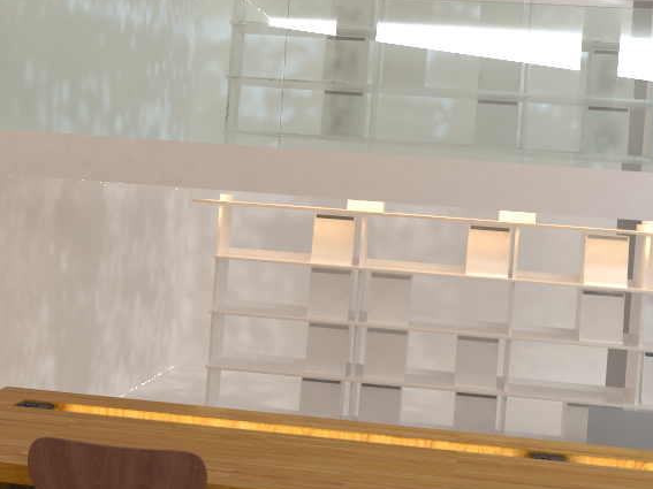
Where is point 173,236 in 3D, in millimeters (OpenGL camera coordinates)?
(-1491, 81, -9959)

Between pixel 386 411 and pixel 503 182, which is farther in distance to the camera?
pixel 386 411

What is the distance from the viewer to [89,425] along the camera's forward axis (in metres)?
2.69

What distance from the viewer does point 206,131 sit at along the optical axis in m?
5.00

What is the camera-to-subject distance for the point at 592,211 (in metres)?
4.68

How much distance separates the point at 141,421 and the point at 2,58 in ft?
9.75

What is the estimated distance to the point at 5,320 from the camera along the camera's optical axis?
6.35 metres

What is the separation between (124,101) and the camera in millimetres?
5052

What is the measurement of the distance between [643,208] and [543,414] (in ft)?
16.3

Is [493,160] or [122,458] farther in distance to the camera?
[493,160]

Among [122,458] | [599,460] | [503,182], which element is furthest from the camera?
[503,182]

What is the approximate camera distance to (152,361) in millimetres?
9622

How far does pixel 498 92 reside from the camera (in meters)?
4.82

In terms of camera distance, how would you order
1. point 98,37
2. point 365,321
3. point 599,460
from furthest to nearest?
point 365,321 → point 98,37 → point 599,460

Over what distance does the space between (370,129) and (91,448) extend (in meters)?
3.00

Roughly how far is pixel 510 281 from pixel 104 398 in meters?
3.33

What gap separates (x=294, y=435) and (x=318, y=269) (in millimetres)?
3647

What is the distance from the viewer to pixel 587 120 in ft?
15.7

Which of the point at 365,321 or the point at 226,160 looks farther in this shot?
the point at 365,321

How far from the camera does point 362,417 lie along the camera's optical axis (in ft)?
20.1

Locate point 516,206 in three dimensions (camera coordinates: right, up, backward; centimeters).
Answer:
(88, 18, -472)

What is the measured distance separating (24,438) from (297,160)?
8.41 ft

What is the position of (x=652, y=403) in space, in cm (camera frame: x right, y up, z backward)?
(187, -91, -588)
